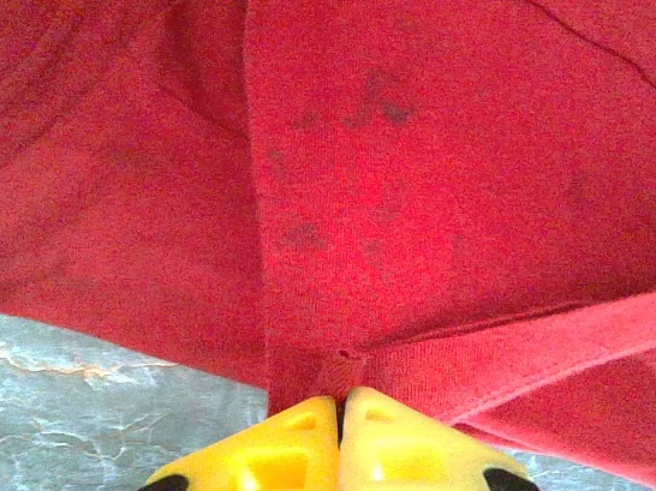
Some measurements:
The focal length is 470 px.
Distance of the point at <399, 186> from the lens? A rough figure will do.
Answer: 7 in.
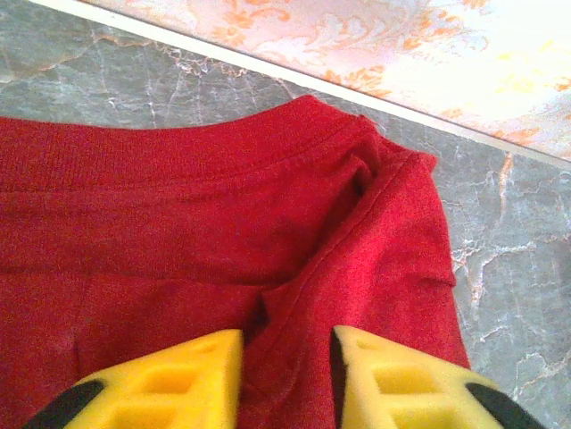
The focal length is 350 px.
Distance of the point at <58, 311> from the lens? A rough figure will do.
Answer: 4 in.
